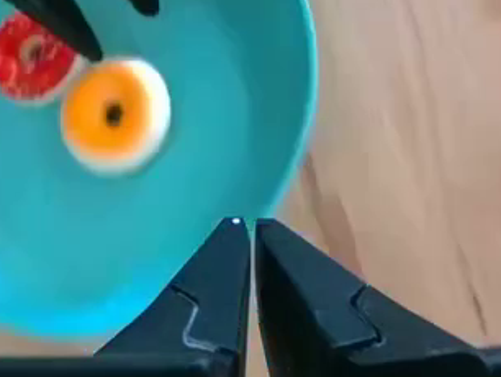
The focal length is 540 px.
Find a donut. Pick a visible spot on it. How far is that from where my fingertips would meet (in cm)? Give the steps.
Where the fingertips would meet: pixel (259, 250), depth: about 10.9 cm
Donut: pixel (118, 102), depth: about 22.1 cm
Forward = object depth - fingertip depth = 22.1 - 10.9 = 11.2 cm
Right of the fingertips: about -4.7 cm
Down from the fingertips: about -4.2 cm
Straight-line distance = sqrt(forward^2 + right^2 + down^2) = sqrt(11.2^2 + (-4.7)^2 + (-4.2)^2) = 12.9 cm
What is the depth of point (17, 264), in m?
0.228
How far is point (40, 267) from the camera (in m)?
0.224
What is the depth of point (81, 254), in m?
0.221
